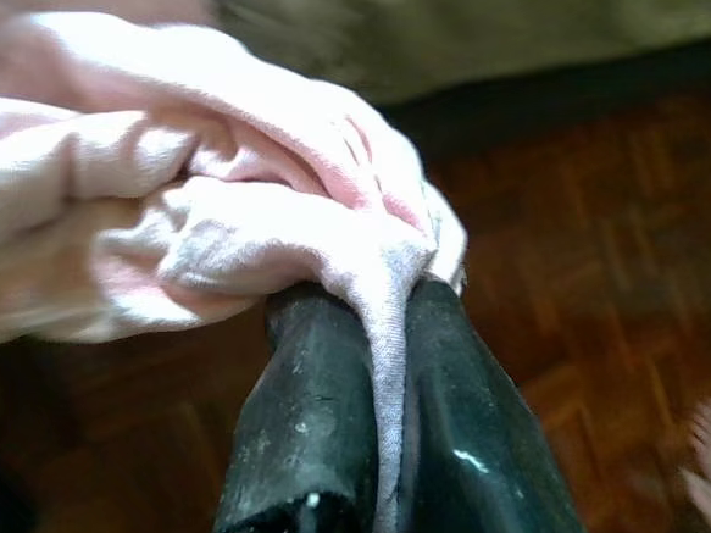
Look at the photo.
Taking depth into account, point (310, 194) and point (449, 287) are 3 centimetres apart.
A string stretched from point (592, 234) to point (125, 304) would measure 89 centimetres.
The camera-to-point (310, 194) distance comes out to 9 centimetres.
